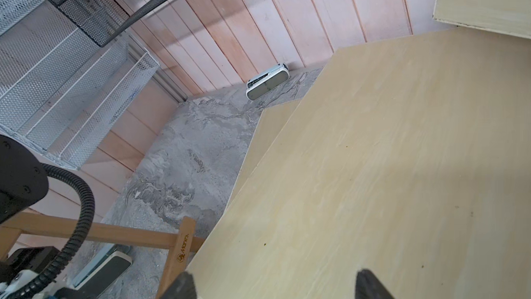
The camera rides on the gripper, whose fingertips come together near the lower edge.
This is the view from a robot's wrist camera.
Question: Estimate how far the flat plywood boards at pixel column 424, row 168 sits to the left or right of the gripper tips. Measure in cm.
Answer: 14.1 centimeters right.

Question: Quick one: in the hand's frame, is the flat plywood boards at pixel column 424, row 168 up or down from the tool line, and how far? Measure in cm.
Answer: 5.1 centimeters down.

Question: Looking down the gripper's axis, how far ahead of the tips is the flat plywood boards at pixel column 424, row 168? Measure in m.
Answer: 0.152 meters.

